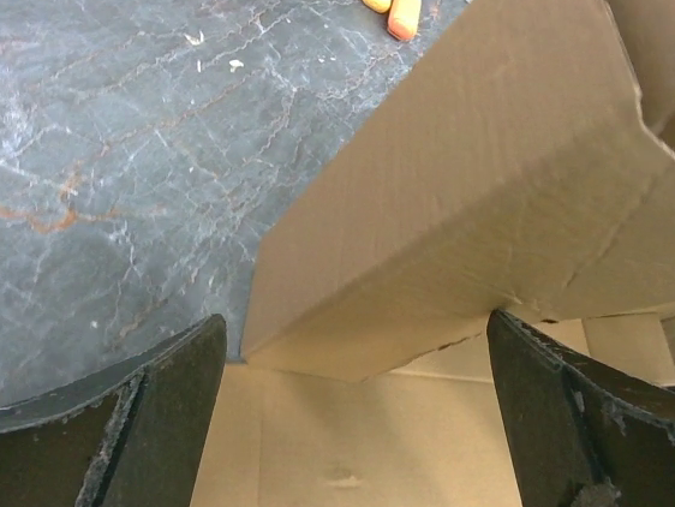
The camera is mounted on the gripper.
[INFO] the thin cardboard at x=541, y=178 left-right relation to gripper: right
